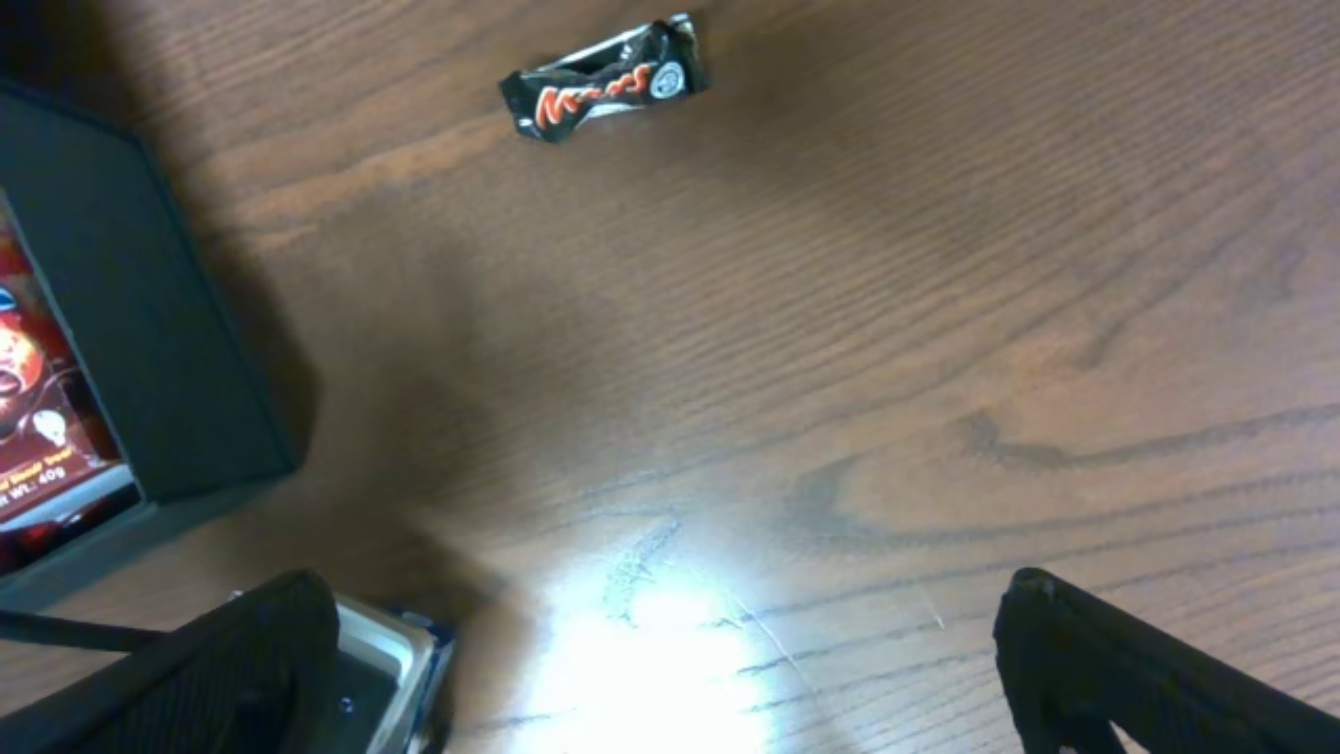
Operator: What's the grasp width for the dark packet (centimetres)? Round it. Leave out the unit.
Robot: 3
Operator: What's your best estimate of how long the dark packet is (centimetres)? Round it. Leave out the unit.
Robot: 8
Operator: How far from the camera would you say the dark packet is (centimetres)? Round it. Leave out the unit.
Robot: 27
